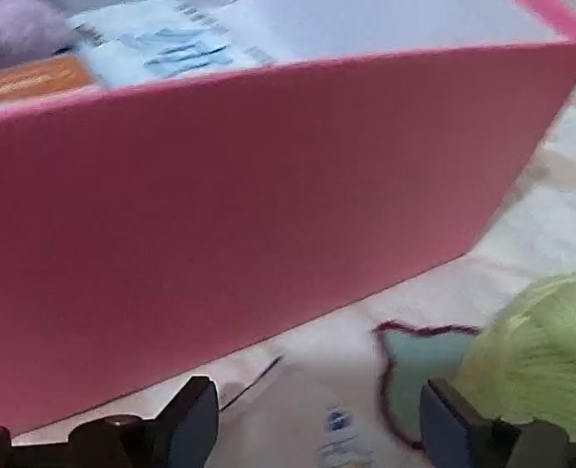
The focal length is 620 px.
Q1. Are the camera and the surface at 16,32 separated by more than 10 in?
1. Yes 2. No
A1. 2. No

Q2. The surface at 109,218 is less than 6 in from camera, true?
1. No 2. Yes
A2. 2. Yes

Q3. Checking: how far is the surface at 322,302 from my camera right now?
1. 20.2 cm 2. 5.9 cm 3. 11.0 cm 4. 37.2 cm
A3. 1. 20.2 cm

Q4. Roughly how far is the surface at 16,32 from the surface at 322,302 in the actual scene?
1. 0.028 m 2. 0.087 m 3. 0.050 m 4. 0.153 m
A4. 4. 0.153 m

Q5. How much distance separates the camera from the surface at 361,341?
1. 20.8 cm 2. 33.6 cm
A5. 1. 20.8 cm

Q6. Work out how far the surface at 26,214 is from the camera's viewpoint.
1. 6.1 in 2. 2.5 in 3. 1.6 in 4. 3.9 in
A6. 4. 3.9 in

